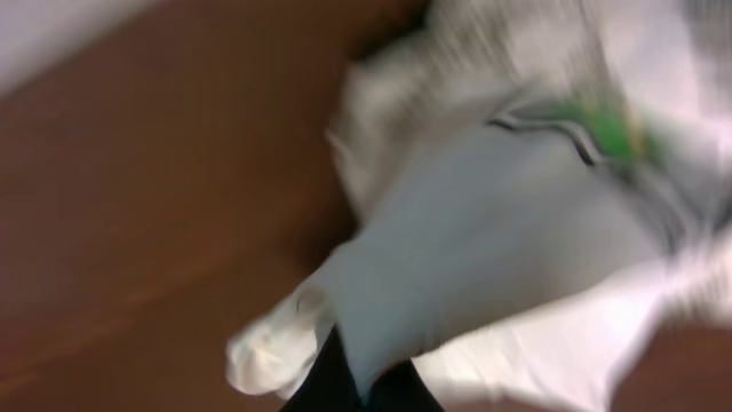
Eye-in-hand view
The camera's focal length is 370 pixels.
### Is point (145,373) nearer to the camera than point (161,116), or the other way round?
[a] point (145,373) [b] point (161,116)
[a]

### Give me the range from the camera to point (654,353).
[a] 20.3 inches [b] 5.2 inches [c] 2.6 inches [d] 10.3 inches
[d]

### What depth does the camera see point (310,139) at?
[a] 14.3 inches [b] 8.0 inches
[a]

### Guess how far point (18,135) is from the lens.
[a] 32.3 inches [b] 17.4 inches
[b]

### I'm trying to figure out if point (341,226) or point (280,94) is closer to the camera. Which?
[a] point (280,94) [b] point (341,226)
[b]

